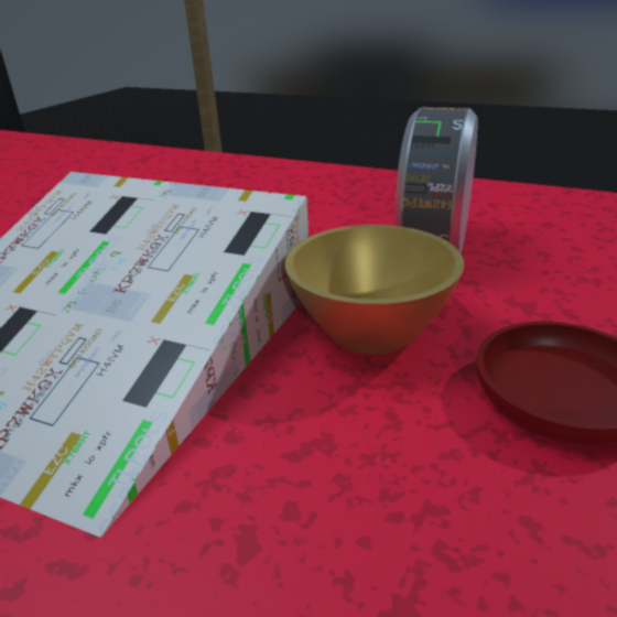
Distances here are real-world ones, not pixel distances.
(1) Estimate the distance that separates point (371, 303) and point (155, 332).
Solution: Around 9.2 centimetres.
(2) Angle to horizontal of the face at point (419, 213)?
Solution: Around 88 deg.
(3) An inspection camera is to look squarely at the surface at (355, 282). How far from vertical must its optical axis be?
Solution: Around 59 deg.
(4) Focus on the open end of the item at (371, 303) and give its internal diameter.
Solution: Around 7.4 centimetres.
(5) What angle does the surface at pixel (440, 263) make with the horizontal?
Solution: Around 69 deg.
